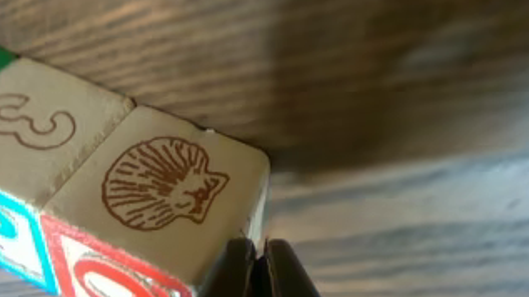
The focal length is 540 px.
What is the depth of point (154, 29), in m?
0.096
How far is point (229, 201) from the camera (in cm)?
9.4
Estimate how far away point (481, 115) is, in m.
0.078
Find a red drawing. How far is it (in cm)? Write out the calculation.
Location: (161, 182)
Edge pixels: (125, 224), (201, 149)
Apparent size = √((201 − 125)² + (224 − 149)²) = 107 px
Physical size ≈ 1.9 cm
Distance = focal length × physical size / apparent size = 540 × 1.9 / 107 = 9.6 cm
